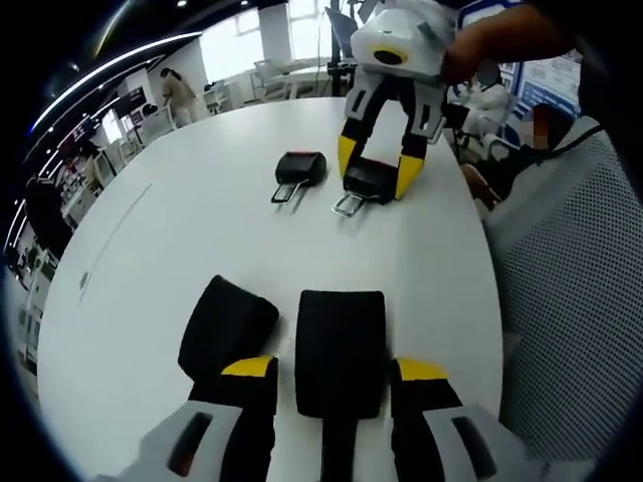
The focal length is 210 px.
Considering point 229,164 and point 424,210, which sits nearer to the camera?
point 424,210

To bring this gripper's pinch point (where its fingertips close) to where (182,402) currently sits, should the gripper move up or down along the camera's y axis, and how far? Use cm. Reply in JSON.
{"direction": "down", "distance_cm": 5.7}

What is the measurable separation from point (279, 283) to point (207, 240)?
0.100m

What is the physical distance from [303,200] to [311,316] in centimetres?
13.6

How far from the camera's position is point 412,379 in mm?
77

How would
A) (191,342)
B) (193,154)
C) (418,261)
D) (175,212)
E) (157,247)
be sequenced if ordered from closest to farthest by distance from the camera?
(191,342) → (418,261) → (157,247) → (175,212) → (193,154)

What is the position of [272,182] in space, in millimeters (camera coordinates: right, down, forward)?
(-68, -88, 240)

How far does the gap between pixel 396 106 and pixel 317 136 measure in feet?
0.894

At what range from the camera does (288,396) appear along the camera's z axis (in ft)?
0.376

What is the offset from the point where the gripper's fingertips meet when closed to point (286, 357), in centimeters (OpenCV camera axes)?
(-3.2, 1.1, 1.4)

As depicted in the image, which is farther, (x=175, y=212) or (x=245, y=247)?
(x=175, y=212)

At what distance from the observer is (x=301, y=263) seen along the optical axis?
0.172m

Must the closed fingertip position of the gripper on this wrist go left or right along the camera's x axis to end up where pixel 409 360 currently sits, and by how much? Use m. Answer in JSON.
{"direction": "right", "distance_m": 0.037}

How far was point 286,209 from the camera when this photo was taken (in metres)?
0.210

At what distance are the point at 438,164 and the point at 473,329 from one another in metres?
0.228

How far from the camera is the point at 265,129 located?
35.8 cm

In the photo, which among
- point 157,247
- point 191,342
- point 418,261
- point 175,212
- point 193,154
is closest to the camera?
point 191,342

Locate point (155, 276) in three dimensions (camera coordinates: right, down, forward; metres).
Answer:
(-0.189, 0.023, 0.172)

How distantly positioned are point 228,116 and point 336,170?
1.617 ft

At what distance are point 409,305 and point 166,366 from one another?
0.206 meters

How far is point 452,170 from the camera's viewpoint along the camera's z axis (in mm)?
244

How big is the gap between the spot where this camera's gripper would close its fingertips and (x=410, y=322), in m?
0.060

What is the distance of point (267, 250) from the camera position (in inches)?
7.15

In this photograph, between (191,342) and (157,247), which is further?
(157,247)

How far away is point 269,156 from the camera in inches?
11.06

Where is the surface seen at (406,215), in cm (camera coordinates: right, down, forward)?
(7.6, -3.9, 19.6)

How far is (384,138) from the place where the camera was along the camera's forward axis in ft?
0.977
